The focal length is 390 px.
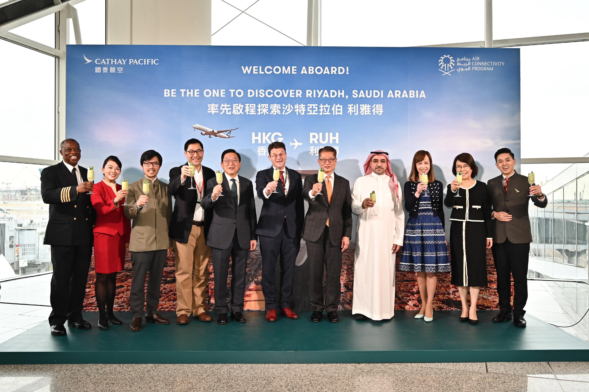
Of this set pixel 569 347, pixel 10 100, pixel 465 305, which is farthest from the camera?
pixel 10 100

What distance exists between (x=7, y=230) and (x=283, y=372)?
16.7 ft

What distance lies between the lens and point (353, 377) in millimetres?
2906

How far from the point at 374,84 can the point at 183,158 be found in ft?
7.93

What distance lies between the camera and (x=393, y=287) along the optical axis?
13.4 feet

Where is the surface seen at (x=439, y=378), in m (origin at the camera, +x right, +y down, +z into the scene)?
(1.09, 1.38, 2.90)

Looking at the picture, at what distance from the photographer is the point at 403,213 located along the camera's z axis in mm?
4129

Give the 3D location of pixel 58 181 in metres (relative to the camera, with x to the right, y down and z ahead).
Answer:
(-2.16, -0.13, 3.54)

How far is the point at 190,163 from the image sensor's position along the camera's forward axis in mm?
3574

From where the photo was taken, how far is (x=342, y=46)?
181 inches

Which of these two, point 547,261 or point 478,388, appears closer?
point 478,388

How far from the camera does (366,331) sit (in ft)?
12.1

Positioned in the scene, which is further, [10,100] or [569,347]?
[10,100]

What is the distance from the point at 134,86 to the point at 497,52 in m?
4.32

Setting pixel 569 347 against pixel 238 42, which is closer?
pixel 569 347

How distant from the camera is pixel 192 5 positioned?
5754 mm

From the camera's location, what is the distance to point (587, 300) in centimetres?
513

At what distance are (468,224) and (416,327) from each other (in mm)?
1172

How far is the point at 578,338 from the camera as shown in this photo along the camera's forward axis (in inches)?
139

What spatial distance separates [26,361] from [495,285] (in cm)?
479

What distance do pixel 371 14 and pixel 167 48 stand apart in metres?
3.26

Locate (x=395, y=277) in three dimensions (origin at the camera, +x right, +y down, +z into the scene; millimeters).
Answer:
(1204, 968, 4594)

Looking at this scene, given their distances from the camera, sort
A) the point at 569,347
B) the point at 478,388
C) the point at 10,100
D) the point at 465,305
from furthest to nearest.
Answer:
the point at 10,100 → the point at 465,305 → the point at 569,347 → the point at 478,388
